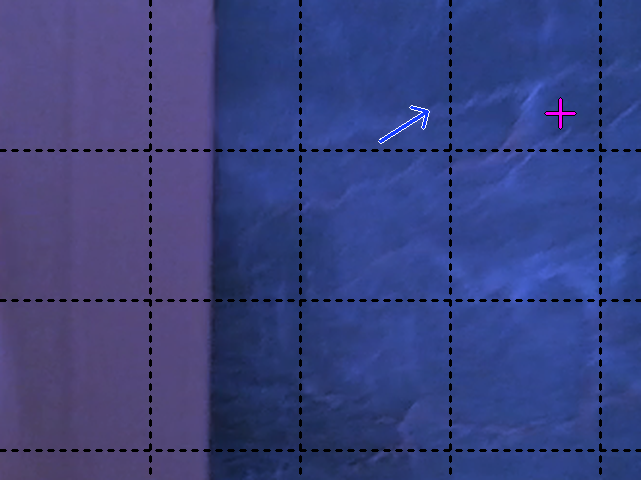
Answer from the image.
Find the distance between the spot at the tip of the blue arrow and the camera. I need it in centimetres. 13.2
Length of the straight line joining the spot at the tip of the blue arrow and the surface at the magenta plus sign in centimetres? 2.3
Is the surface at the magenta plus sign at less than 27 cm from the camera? Yes.
